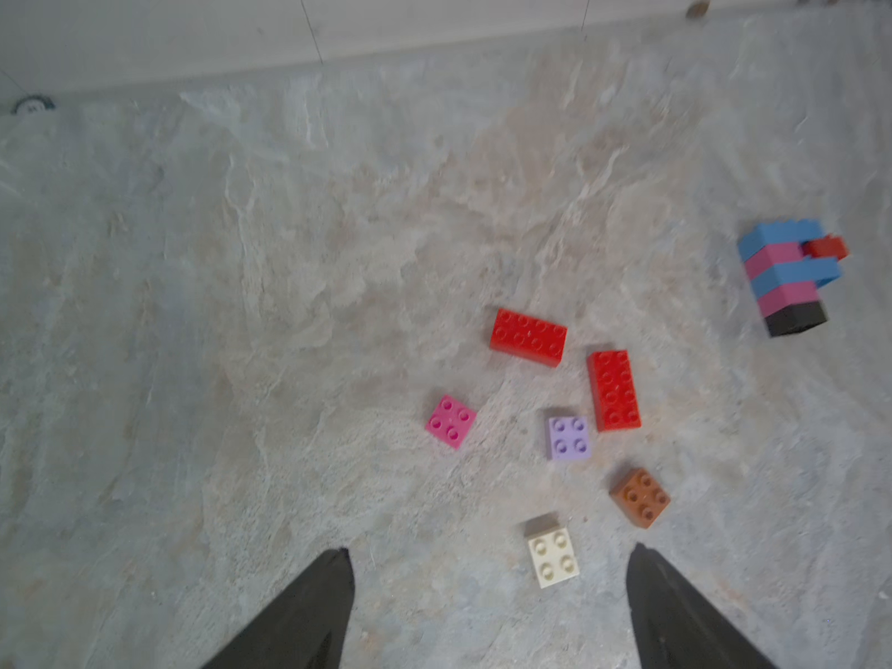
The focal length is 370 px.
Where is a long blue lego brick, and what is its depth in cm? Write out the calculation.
Position in the image: (802, 231)
Opposite edges: (738, 246), (818, 221)
Apparent span = √((818 - 738)² + (246 - 221)²) = 84 px
True span ≈ 7.9 cm
Depth = focal length · true span / apparent span = 370 · 7.9 / 84 = 34.8 cm
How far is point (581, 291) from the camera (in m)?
0.353
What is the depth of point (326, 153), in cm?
37.6
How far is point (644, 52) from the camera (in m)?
0.445
